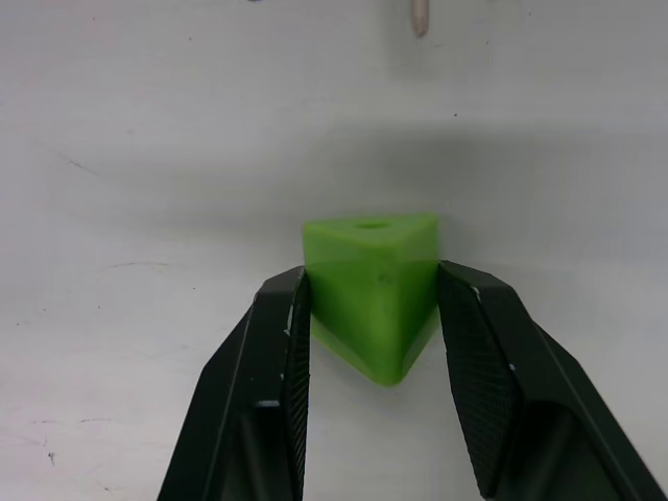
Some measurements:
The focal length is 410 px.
> Is the camera more than 19 centimeters away from the light green triangular plastic block located at (371, 291)? Write 1 for yes and 0 for no.
0
> What's the distance from my viewpoint to the spot at (408, 144)? Give it in cm. Digits only.
9.3
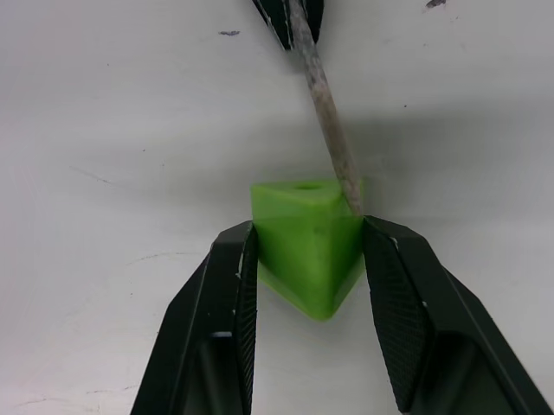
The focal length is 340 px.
> Is the camera more than 20 centimeters away from the spot at (302, 190)? Write 1 for yes and 0 for no.
0
> What's the distance from my viewpoint to the light green triangular block located at (307, 251)? Give it in cm. Digits only.
8.0
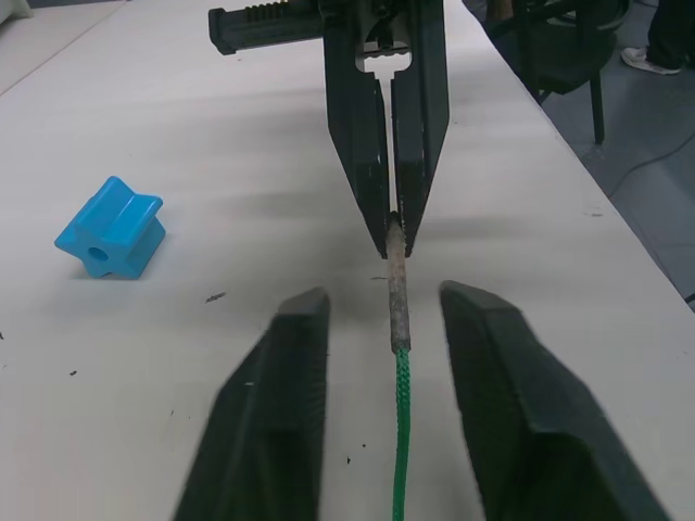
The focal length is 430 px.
> Is the camera more than 10 centimeters away from the spot at (501, 382)? Write 1 for yes and 0 for no.
0
> What's the distance from my viewpoint to the blue block located at (110, 228)? Give it in cm. Digits only.
16.0
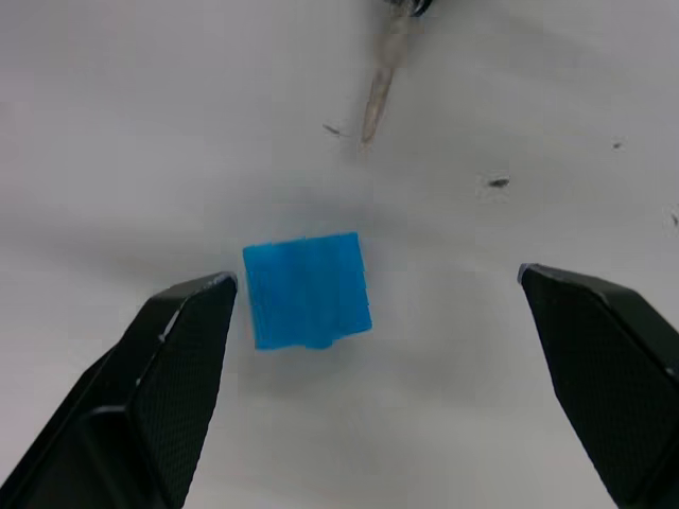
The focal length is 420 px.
> Is the camera more than 8 centimeters away from the spot at (367, 284)? Write 1 for yes and 0 for no.
1
> What's the distance from my viewpoint to the spot at (331, 332)? Give it in cm. Digits only.
11.0
